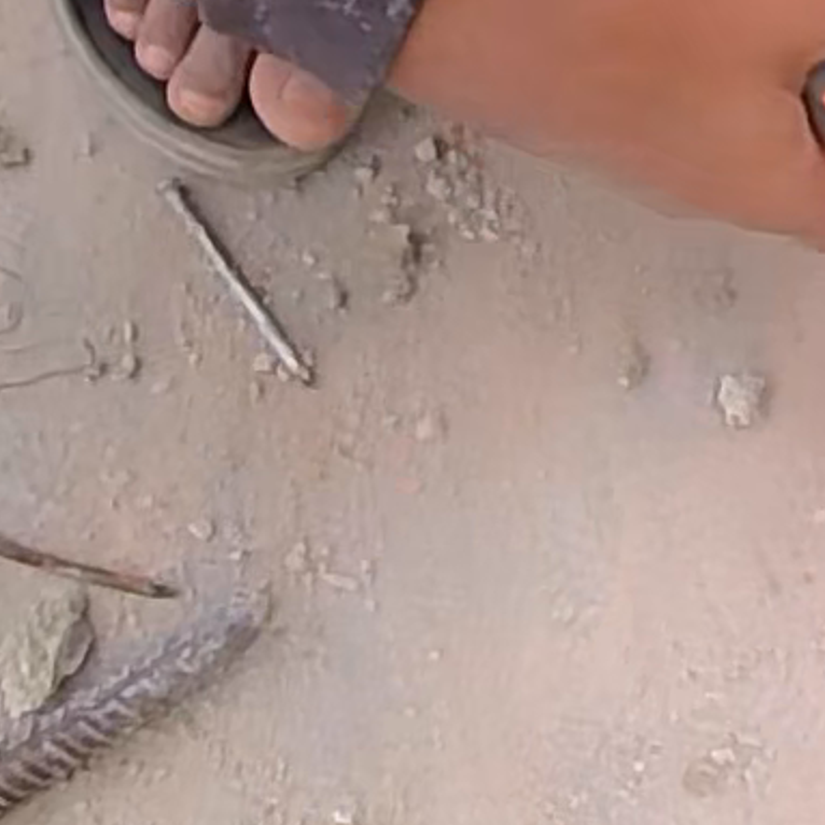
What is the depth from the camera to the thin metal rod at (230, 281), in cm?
37.6
